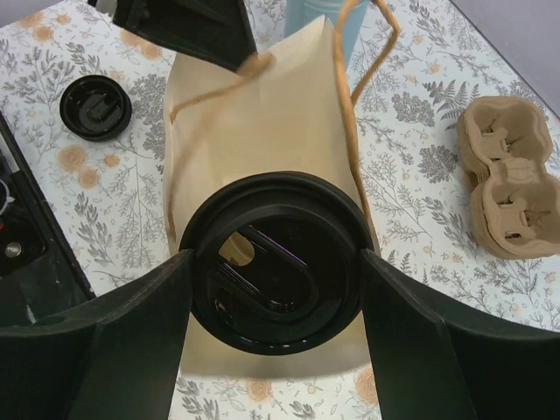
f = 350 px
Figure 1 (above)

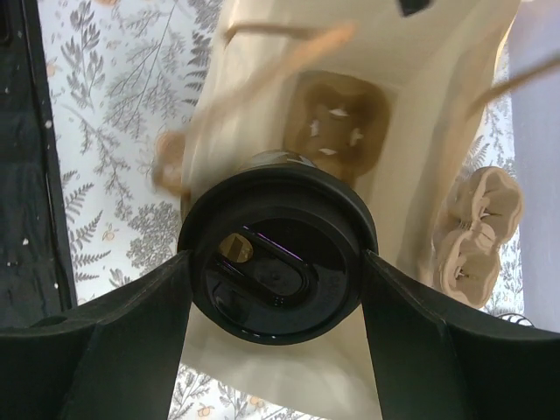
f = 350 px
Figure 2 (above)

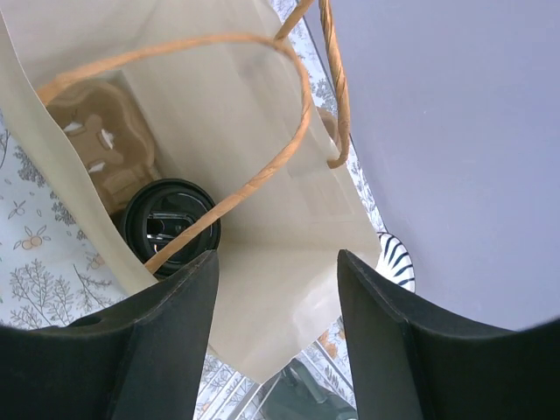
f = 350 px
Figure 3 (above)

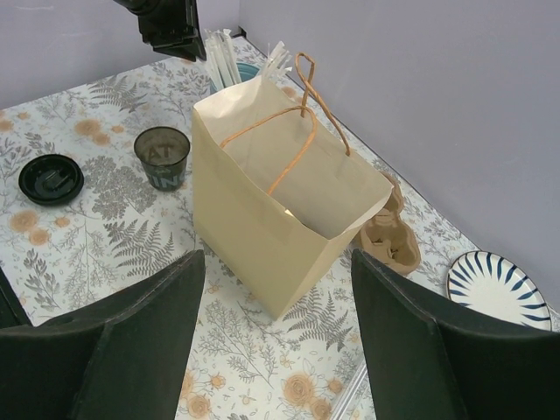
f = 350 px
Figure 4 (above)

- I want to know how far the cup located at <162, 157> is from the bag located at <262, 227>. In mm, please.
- 345 millimetres or so.
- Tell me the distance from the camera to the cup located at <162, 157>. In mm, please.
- It's about 635 millimetres away.
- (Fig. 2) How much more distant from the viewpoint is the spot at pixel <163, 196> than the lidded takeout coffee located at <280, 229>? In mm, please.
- It's 247 millimetres deeper.
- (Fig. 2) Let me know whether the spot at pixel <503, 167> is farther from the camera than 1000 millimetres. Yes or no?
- no
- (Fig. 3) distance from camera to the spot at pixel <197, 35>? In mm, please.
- Approximately 225 millimetres.
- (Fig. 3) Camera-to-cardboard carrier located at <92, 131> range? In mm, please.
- It's 349 millimetres away.
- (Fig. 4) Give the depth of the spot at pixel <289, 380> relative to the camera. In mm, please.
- That's 501 millimetres.
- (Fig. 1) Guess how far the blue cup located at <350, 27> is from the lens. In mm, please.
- Somewhere near 430 millimetres.
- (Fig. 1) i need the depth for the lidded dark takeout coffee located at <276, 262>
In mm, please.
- It's about 143 millimetres away.
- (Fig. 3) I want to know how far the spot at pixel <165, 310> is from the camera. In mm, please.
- The depth is 83 millimetres.
